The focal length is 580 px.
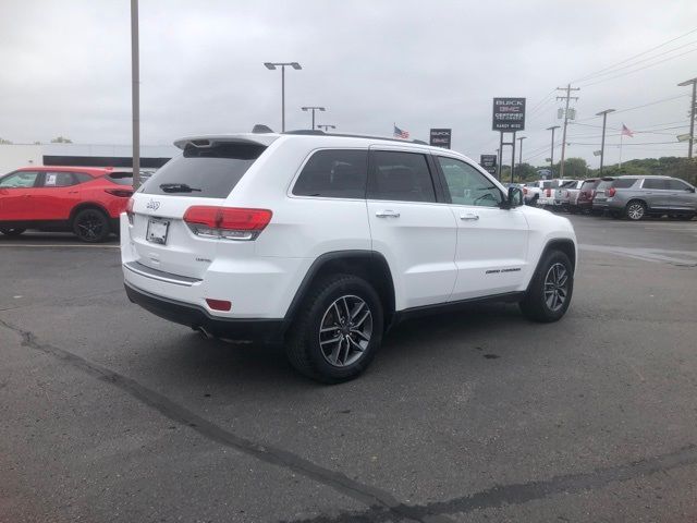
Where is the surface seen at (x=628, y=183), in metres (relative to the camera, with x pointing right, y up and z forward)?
(11.02, 3.06, 22.94)

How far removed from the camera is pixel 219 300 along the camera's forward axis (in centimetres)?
378

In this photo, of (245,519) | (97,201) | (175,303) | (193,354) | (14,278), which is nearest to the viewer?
(245,519)

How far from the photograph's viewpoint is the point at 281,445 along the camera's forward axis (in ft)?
11.3

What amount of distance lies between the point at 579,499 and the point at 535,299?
10.9 ft

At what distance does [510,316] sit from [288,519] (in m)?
4.46

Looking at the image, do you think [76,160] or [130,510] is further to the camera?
[76,160]

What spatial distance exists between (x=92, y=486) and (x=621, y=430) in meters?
3.11

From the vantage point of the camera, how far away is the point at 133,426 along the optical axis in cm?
364

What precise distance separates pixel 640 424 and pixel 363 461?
6.19 feet

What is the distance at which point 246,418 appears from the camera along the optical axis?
3.79 m

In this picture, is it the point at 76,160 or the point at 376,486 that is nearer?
the point at 376,486

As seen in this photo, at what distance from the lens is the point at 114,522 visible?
8.80 ft

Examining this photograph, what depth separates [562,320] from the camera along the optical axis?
645 cm

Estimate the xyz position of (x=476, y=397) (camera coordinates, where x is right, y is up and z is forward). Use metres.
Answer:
(0.92, -0.98, 4.21)

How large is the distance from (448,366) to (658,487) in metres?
2.01

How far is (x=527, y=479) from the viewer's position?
10.2 ft

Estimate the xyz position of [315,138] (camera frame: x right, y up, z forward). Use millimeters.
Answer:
(-246, 909, 4328)

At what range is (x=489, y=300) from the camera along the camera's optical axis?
18.2 ft

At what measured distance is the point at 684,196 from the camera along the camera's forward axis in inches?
907

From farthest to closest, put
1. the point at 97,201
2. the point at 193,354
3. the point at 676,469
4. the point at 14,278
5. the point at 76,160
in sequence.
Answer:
1. the point at 76,160
2. the point at 97,201
3. the point at 14,278
4. the point at 193,354
5. the point at 676,469

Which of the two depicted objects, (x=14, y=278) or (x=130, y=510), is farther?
(x=14, y=278)

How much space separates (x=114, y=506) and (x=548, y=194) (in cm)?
3023
